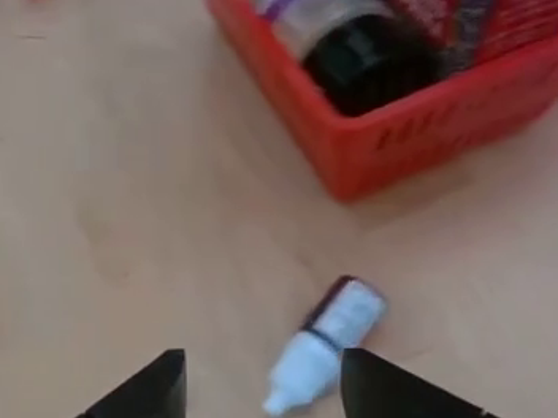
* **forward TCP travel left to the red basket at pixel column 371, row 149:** 0.06 m
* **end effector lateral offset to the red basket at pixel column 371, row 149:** right: 0.04 m
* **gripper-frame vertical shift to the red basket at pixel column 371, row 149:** up: 0.04 m
